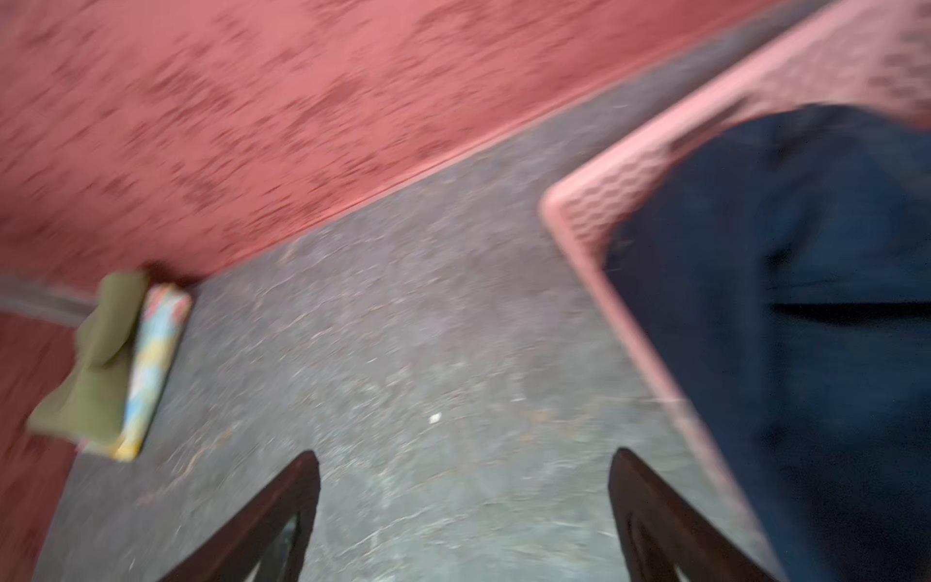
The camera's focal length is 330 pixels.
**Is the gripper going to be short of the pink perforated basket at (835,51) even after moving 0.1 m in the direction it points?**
yep

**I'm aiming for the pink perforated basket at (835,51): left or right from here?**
right

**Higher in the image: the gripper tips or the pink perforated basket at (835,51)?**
the pink perforated basket at (835,51)

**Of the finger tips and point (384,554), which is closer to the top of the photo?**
the finger tips

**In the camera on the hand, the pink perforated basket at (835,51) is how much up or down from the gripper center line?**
up by 0.119 m

